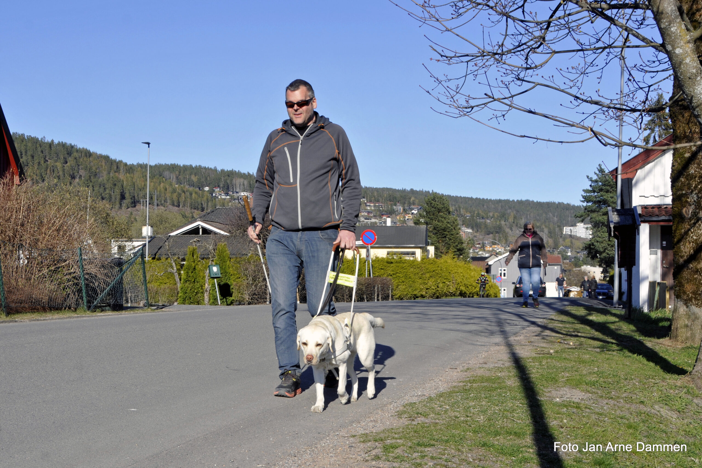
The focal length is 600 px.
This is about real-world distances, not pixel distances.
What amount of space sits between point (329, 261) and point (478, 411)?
174cm

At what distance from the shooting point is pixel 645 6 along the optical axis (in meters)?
6.19

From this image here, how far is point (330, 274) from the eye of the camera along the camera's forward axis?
528 cm

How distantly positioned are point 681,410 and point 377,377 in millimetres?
2770

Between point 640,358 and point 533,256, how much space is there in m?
8.02

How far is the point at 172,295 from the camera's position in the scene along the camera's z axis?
29.8 m

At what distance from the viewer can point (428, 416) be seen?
4.51m

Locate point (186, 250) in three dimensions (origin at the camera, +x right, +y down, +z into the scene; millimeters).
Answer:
(-15925, 1631, 58250)

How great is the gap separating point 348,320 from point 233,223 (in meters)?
36.6

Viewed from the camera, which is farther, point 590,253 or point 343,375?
point 590,253

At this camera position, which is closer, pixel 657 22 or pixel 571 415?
pixel 571 415

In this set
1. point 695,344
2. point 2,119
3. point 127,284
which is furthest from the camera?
point 2,119

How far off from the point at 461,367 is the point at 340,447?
3487 mm

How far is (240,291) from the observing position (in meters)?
27.5

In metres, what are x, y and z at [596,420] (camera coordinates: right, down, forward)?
(1.82, 1.38, 4.47)

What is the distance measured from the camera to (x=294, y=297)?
5.27m

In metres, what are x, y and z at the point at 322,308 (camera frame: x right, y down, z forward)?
(-0.24, 0.64, 5.16)

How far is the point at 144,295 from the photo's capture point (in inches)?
680

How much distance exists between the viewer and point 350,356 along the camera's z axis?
501cm

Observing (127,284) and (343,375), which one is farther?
(127,284)

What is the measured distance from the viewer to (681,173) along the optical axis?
29.6ft

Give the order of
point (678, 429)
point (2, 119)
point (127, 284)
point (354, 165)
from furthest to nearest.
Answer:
point (2, 119) > point (127, 284) > point (354, 165) > point (678, 429)

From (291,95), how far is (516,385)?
3347 millimetres
